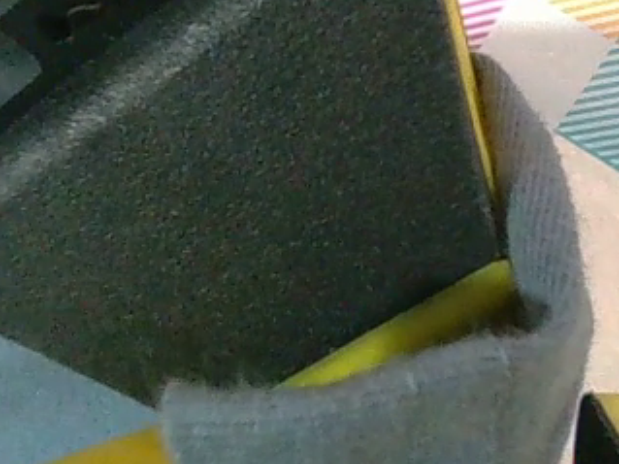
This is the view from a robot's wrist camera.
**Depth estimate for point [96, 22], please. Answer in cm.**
6.4cm

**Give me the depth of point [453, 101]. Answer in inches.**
2.4in

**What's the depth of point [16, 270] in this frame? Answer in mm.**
72mm

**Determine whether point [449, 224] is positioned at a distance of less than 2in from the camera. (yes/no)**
No

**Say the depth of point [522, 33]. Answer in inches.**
22.3in

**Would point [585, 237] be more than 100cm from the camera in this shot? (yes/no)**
No

